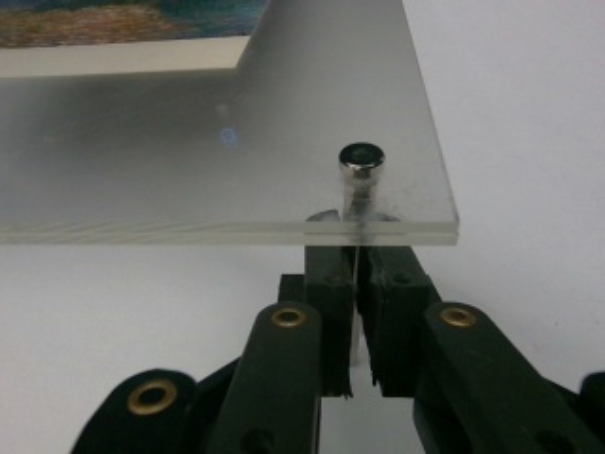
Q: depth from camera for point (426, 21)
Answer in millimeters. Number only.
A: 218
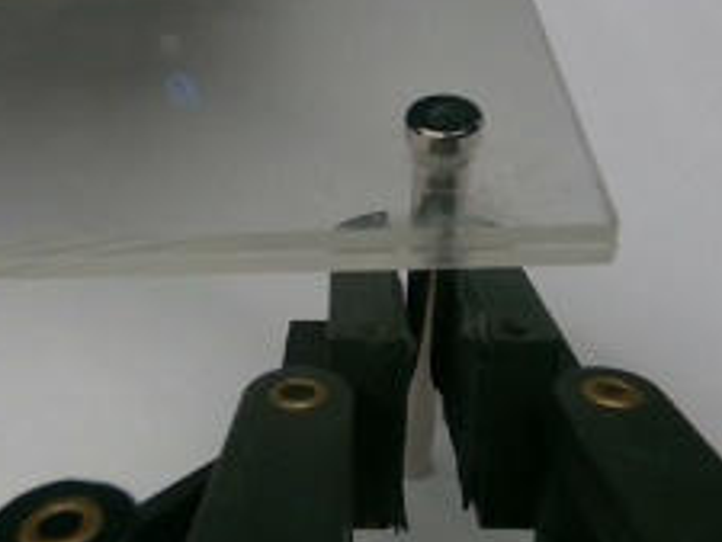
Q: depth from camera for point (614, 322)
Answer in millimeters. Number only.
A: 133
